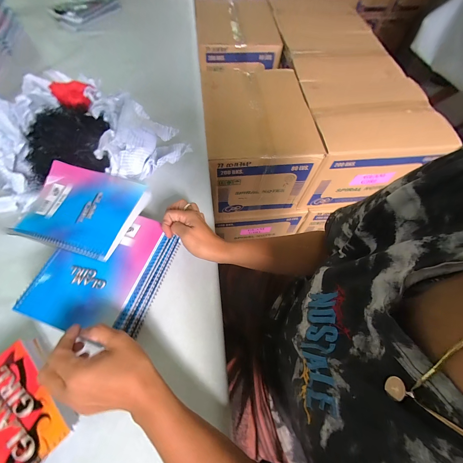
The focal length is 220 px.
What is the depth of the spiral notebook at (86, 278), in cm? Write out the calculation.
Endpoints: (141, 216), (55, 328)
Real size ≈ 22.1 cm
Size in the image = √((141 - 55)² + (328 - 216)²) = 141 px
Distance = focal length × real size / size in the image = 220 × 22.1 / 141 = 34.5 cm
